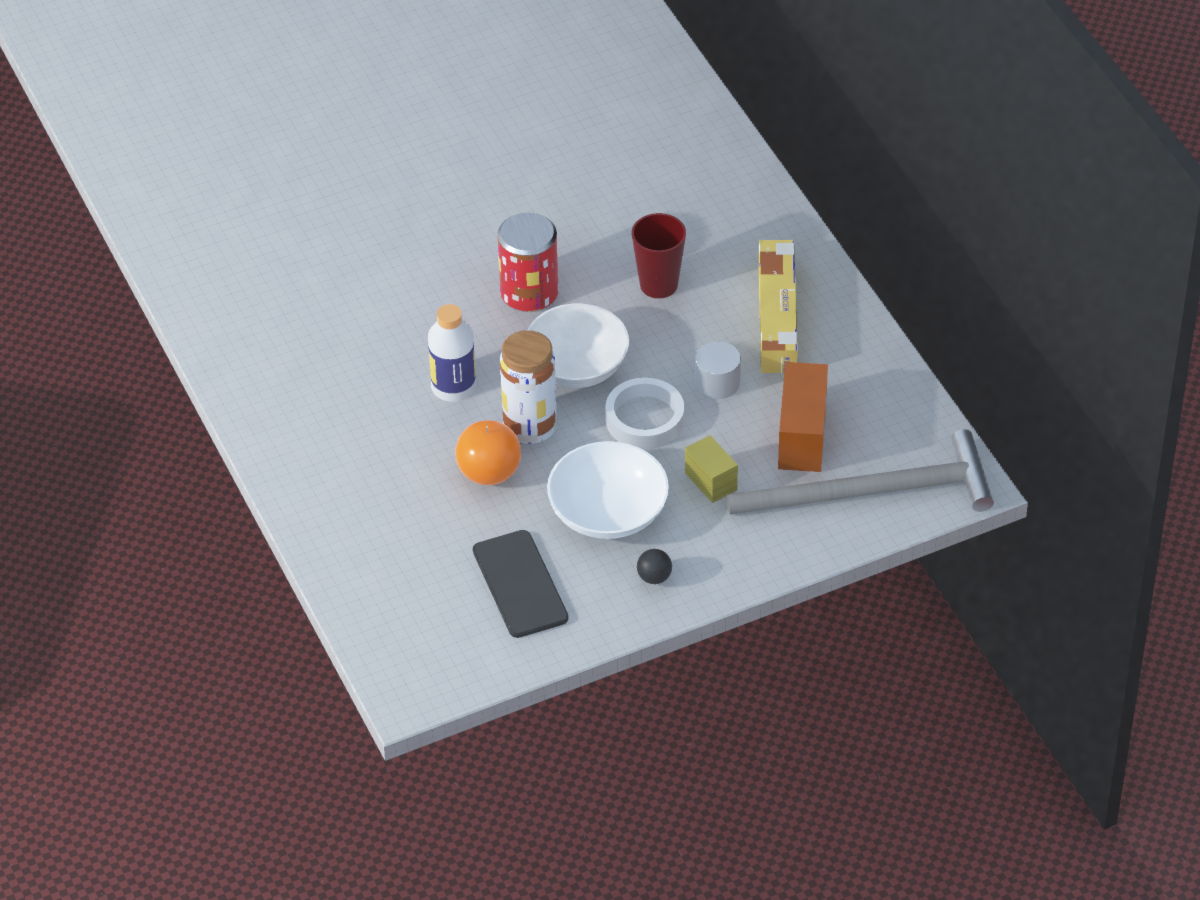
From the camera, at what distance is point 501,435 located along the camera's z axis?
174.47 inches

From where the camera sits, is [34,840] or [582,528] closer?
[582,528]

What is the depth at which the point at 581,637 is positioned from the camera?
4.316 metres

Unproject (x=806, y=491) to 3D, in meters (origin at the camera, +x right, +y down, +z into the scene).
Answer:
(0.247, 0.050, 4.428)

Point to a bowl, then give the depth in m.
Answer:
(607,489), 4.460 m

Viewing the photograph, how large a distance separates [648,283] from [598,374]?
18.5 centimetres

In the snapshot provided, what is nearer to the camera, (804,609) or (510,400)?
(510,400)

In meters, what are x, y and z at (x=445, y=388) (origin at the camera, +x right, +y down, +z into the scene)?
(-0.190, -0.076, 4.547)

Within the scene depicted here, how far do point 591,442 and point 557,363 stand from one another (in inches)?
5.30

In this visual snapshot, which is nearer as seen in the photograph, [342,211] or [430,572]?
[430,572]

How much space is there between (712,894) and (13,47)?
1.483m

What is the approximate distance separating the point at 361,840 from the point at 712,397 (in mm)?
914

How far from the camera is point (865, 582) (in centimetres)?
535.8

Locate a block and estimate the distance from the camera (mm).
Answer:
[802,417], 4446 mm

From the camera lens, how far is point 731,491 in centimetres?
445.7

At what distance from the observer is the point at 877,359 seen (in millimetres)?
4601

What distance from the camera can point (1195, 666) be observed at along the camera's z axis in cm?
524.9

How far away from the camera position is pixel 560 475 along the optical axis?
4444mm

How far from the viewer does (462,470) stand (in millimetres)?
4446
